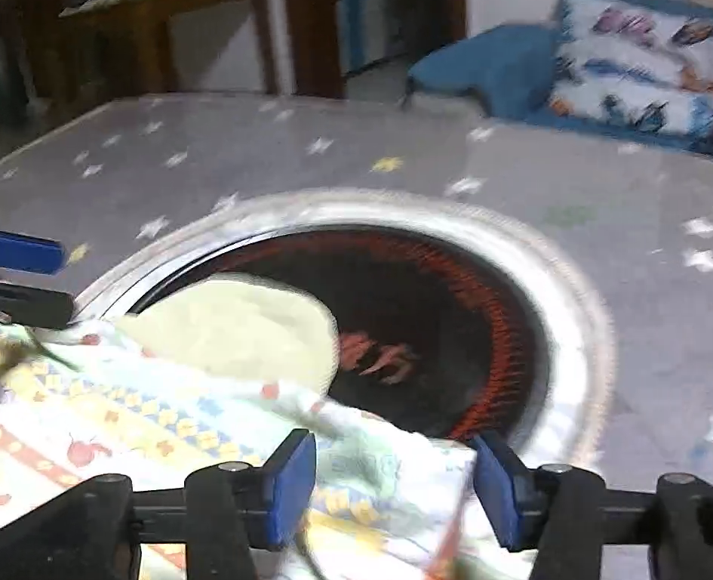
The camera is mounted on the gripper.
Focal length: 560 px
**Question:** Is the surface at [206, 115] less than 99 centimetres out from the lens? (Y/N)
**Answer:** Y

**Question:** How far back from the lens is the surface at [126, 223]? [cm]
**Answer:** 40.3 centimetres

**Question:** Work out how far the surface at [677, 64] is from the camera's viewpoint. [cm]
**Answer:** 131.0 centimetres

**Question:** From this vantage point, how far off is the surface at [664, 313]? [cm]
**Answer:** 26.0 centimetres

